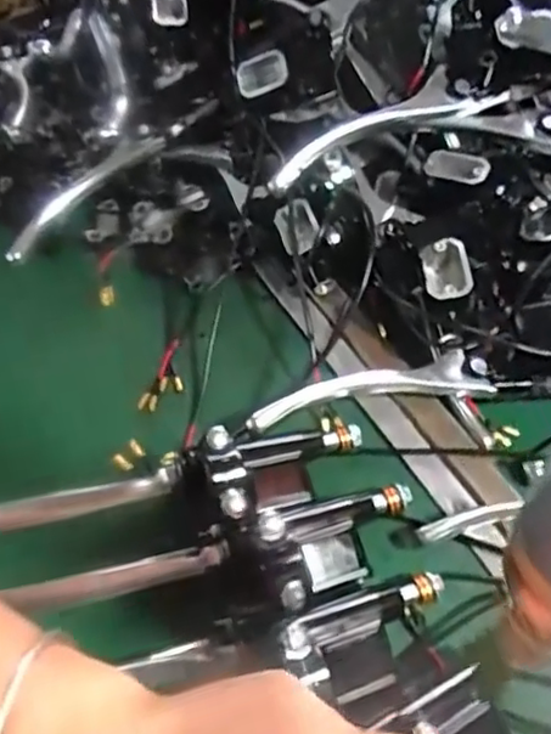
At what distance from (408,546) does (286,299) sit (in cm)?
18.2

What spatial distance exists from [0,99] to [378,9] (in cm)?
32.0

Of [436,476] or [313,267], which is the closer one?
[436,476]

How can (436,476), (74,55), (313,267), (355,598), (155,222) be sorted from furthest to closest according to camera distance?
(74,55) → (155,222) → (313,267) → (436,476) → (355,598)

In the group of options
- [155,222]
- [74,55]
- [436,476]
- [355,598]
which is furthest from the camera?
[74,55]

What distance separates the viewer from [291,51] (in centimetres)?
48.4

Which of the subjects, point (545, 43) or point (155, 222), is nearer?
point (545, 43)

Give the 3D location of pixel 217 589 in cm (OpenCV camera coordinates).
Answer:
(-2.9, 10.9, 36.0)

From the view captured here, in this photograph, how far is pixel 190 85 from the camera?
0.525m

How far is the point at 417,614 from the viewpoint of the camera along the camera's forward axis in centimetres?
36.8

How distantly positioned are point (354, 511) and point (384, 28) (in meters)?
0.335

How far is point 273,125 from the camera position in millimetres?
471

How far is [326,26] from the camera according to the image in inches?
18.75

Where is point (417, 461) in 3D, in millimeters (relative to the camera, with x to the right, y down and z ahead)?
(80, 52, 409)

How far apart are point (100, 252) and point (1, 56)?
0.251 m

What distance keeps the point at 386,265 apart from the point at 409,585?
0.627 ft

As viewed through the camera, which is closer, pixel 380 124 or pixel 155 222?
pixel 380 124

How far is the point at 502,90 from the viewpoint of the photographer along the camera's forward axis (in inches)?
17.18

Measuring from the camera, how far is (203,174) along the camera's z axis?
524mm

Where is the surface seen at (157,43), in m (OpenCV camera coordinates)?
(-0.090, -0.248, 0.526)

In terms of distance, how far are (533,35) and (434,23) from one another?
136 millimetres

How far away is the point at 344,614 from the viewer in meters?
0.343

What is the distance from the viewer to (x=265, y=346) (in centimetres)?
47.7
